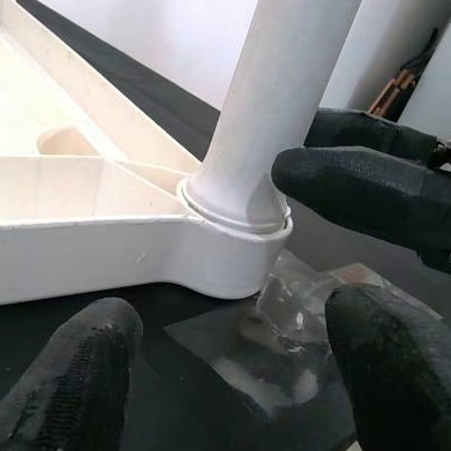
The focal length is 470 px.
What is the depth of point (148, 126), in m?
0.275
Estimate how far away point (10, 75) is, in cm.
32.7
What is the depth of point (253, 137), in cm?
19.3
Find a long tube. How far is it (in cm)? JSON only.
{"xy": [299, 27], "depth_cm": 16.8}
